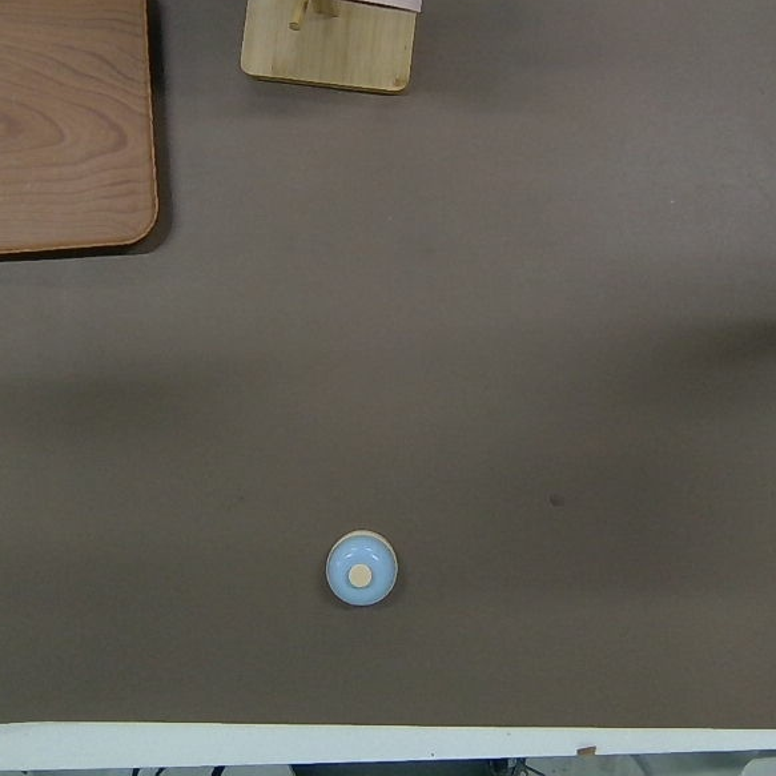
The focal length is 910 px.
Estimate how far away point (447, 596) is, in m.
0.83
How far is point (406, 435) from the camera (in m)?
0.84
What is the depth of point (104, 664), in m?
0.82
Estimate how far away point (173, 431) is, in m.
0.84
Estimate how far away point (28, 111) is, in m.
0.85
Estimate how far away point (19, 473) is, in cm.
83.6
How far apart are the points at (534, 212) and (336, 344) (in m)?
0.23
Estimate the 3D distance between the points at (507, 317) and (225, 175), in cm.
29.9
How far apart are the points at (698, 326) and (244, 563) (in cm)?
47.5
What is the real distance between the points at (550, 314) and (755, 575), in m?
0.30
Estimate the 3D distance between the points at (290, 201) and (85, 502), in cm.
33.8
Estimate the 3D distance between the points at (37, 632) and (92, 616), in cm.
5.0
